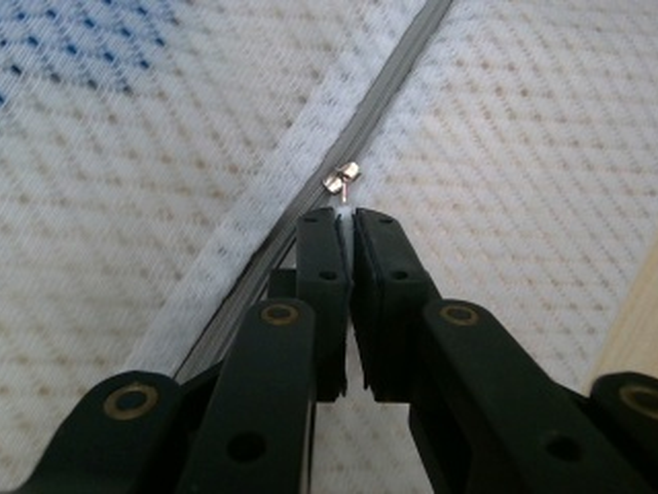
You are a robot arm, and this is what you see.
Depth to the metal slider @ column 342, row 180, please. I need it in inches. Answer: Around 4.8 in.
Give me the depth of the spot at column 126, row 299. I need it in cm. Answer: I'd estimate 11.0 cm.
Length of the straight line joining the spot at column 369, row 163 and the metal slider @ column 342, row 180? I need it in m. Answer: They're about 0.009 m apart.
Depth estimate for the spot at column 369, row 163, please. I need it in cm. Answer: The camera is 12.3 cm from the spot at column 369, row 163.
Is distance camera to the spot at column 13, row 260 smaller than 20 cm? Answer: yes
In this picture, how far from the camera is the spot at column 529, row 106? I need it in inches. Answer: Looks like 5.1 in.
